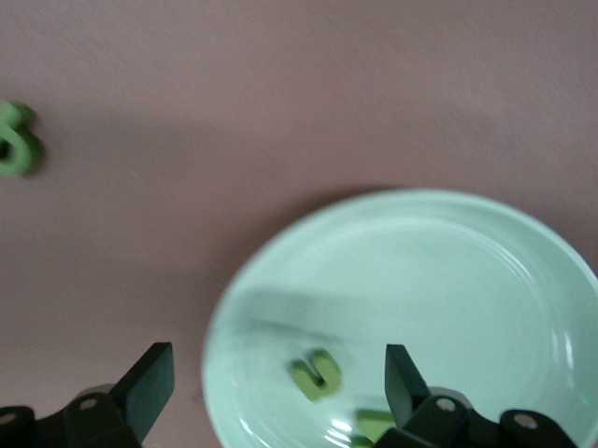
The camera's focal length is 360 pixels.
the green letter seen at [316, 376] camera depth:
20.0 cm
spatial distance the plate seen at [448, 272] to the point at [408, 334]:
4.0 cm
